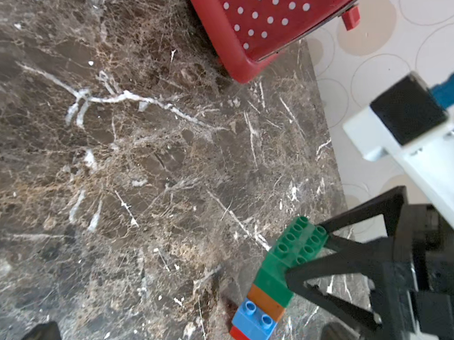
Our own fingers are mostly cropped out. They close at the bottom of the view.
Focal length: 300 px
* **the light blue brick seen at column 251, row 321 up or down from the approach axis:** down
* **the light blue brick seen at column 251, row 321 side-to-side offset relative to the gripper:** right: 6 cm
